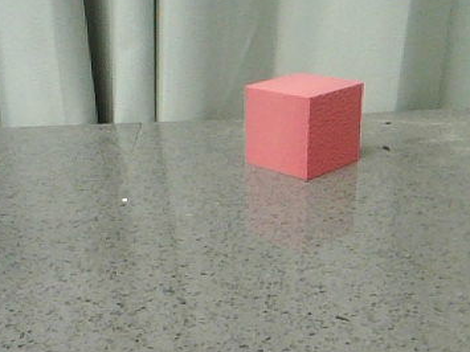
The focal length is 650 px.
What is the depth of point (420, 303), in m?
0.30
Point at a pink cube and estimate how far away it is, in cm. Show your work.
Pixel: (303, 117)
Opposite edges: (246, 127), (359, 127)
Apparent size = 359 - 246 = 113 px
Real size ≈ 8.2 cm
Depth = focal length × real size / apparent size = 650 × 8.2 / 113 = 47.2 cm
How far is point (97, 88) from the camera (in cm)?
63.8
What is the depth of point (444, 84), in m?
0.64
